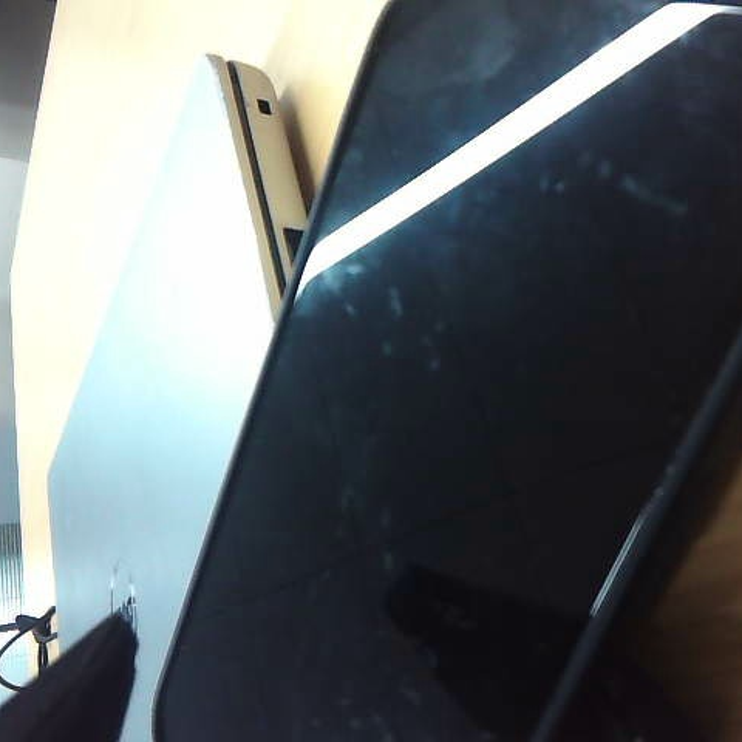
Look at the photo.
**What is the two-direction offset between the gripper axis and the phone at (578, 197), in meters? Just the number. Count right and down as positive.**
0.027, -0.055

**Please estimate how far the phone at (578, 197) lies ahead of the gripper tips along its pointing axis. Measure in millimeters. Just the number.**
21

